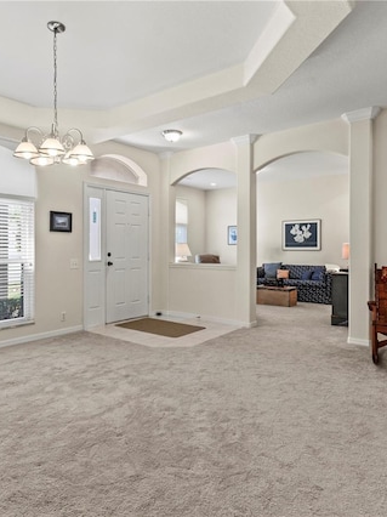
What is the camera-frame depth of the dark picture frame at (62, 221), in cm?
511.3
